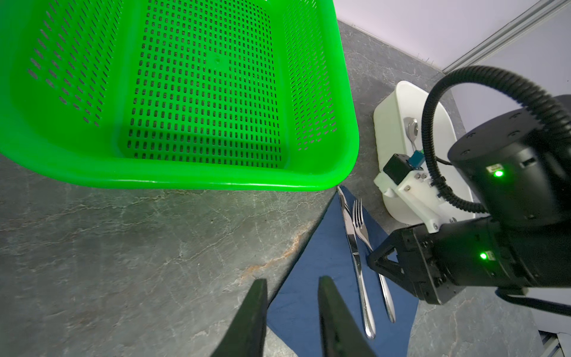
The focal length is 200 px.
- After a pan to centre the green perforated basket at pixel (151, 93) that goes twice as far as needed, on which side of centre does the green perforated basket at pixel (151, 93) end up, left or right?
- Right
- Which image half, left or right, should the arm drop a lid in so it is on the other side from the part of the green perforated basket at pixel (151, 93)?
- Right
